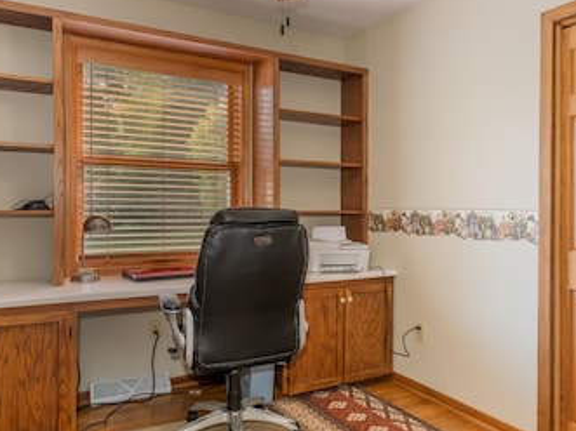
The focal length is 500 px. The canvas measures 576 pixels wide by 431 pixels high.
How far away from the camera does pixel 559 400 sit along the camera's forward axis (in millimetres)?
2302

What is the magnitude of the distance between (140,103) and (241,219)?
149cm

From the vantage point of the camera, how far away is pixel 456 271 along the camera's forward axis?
112 inches

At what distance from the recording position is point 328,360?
308cm

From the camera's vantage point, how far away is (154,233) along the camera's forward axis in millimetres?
3224

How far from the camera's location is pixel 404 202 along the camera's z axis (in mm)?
3261

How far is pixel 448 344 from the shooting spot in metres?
2.90

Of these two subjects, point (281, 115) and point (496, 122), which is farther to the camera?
point (281, 115)

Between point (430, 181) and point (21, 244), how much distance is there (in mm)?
2382

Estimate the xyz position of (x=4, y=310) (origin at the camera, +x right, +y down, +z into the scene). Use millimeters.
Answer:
(-1241, 418, 2253)

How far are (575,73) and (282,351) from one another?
187 centimetres

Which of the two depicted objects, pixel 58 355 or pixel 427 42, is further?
pixel 427 42

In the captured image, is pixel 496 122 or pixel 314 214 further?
pixel 314 214

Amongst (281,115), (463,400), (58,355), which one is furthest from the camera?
(281,115)

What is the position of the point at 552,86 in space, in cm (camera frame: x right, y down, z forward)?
(124, -60, 230)

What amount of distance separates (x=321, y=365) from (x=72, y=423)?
1.39 m

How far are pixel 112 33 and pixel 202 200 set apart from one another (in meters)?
1.13

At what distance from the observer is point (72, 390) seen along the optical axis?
2.39 meters

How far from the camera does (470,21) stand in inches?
109

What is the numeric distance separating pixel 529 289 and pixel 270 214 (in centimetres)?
135

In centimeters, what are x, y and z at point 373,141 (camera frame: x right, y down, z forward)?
(62, -53, 357)

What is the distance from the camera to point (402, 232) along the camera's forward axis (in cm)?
327

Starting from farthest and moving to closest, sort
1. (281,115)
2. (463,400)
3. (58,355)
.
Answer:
(281,115)
(463,400)
(58,355)
